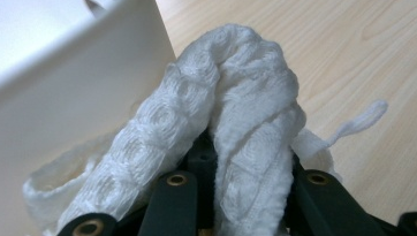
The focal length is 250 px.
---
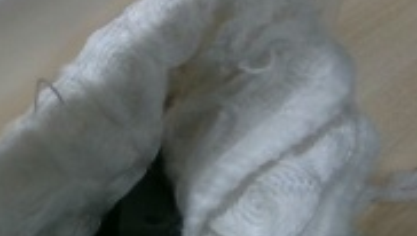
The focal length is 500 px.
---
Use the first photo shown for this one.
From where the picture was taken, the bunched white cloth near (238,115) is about 0.08 m away.
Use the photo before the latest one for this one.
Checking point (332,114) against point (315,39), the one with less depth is point (332,114).
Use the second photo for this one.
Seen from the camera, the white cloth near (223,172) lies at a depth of 0.08 m.
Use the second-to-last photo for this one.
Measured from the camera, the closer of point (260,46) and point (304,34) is point (260,46).
